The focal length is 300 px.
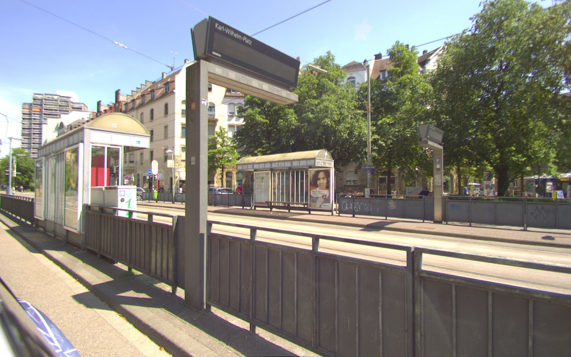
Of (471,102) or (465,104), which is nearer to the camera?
(471,102)

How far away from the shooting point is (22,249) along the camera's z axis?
7014 millimetres

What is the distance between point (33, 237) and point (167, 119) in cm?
4019

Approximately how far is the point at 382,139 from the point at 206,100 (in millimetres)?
22587

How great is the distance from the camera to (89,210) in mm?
6038

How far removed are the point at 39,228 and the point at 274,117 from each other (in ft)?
74.4

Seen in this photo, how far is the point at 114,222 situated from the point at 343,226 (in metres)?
7.83

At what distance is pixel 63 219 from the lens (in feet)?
24.0

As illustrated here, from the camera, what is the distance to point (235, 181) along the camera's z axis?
45.7 meters

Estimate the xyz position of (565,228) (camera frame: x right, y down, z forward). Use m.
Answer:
(7.92, 1.39, 8.27)

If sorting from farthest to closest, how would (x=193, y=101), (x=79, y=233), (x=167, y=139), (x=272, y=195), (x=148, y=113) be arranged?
1. (x=148, y=113)
2. (x=167, y=139)
3. (x=272, y=195)
4. (x=79, y=233)
5. (x=193, y=101)

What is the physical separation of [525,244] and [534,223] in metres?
1.94

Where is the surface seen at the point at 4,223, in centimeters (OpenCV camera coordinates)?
(-1077, 174, 1155)

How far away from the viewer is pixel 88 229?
593 centimetres

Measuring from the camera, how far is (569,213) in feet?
27.2

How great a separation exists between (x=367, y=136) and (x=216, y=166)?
73.6 ft

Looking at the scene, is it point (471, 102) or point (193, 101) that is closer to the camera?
point (193, 101)

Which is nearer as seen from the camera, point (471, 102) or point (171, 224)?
point (171, 224)

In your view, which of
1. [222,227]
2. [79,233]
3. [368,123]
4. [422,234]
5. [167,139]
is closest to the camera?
[79,233]

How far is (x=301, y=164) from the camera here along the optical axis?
12935 mm

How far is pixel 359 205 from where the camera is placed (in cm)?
1252

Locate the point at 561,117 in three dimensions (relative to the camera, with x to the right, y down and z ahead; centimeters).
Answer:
(1347, -283, 1427)

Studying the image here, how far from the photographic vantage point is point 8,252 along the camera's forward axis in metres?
6.66
